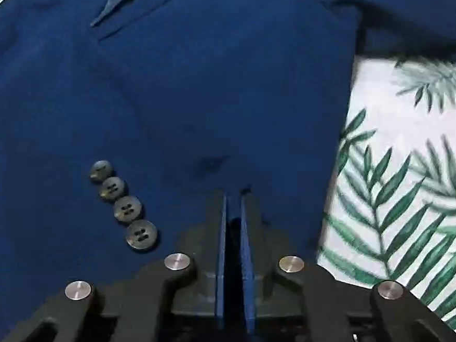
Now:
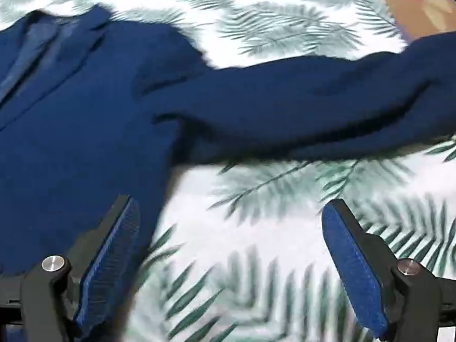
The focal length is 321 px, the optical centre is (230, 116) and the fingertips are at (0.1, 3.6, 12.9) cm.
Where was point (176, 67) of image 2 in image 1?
out of view
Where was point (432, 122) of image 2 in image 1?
out of view
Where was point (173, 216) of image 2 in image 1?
[361, 100]
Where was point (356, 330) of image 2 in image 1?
out of view
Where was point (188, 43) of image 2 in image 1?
out of view
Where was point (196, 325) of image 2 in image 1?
[406, 214]
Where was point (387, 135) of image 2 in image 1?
out of view
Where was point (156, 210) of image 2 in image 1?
[345, 93]
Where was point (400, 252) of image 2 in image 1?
out of view
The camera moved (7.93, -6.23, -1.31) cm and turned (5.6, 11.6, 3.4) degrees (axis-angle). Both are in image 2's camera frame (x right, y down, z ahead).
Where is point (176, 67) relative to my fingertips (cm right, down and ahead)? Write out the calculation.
In image 1: out of view, so can't triangulate
Depth by eye ≈ 31.1 cm
Right of the camera ≈ -5.3 cm
Down from the camera ≈ -4.9 cm
From the fingertips = (right, down, depth) - fingertips = (-5.3, -4.9, 31.1) - (0.1, 3.6, 12.9) = (-5.4, -8.5, 18.2) cm
Is that point where the fingertips would close? no
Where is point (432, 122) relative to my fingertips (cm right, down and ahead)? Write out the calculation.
In image 1: out of view, so can't triangulate
Depth by eye ≈ 25.0 cm
Right of the camera ≈ 18.4 cm
Down from the camera ≈ 0.6 cm
From the fingertips = (right, down, depth) - fingertips = (18.4, 0.6, 25.0) - (0.1, 3.6, 12.9) = (18.3, -3.0, 12.1) cm
Is that point where the fingertips would close? no
